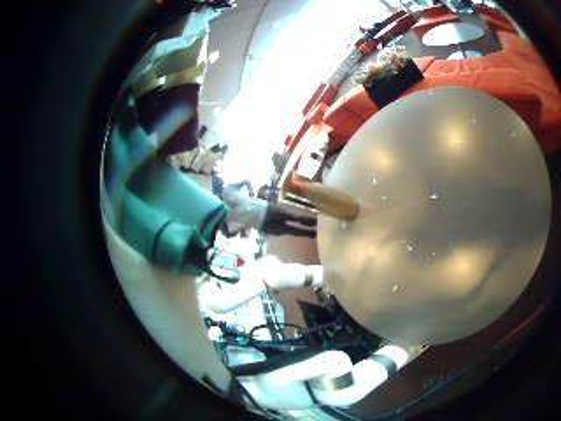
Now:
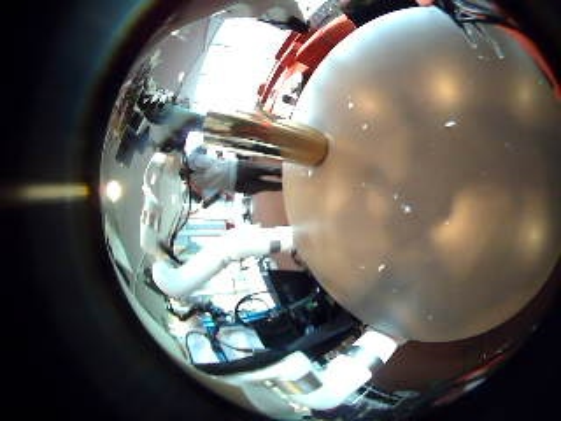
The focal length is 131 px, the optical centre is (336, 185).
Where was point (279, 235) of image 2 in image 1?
[312, 272]
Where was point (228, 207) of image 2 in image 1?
[242, 243]
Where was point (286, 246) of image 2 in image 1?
[317, 281]
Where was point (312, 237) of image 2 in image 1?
[342, 275]
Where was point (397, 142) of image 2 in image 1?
[403, 210]
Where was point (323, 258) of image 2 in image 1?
[350, 290]
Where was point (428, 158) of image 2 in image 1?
[421, 219]
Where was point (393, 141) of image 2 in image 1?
[401, 209]
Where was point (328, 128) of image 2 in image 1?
[359, 196]
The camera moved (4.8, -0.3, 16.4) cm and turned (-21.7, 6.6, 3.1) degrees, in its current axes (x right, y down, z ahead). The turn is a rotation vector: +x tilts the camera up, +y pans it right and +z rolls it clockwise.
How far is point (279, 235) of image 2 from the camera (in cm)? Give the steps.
Same point in image 1: (312, 272)
Lens distortion: too large to triangulate
Depth by eye ≈ 43.6 cm
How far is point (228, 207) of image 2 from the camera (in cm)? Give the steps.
Same point in image 1: (242, 243)
Lens distortion: too large to triangulate
Depth by eye ≈ 354.3 cm
